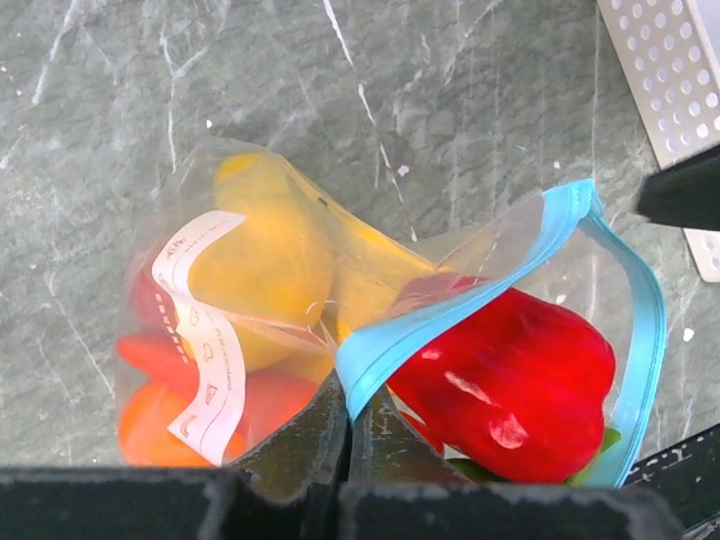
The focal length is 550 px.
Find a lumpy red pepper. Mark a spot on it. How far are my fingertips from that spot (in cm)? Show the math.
Where the fingertips would meet: at (360, 374), depth ≈ 14.9 cm
Lumpy red pepper: at (506, 383), depth ≈ 19.6 cm
Forward = object depth − fingertip depth = 19.6 − 14.9 = 4.7 cm
Right of the fingertips ≈ 5.0 cm
Down from the fingertips ≈ 0.9 cm
Total distance = √(forward² + right² + down²) = √(4.7² + 5.0² + 0.9²) = 6.9 cm
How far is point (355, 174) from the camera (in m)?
0.364
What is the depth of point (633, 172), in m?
0.399
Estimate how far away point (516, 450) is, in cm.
19.7
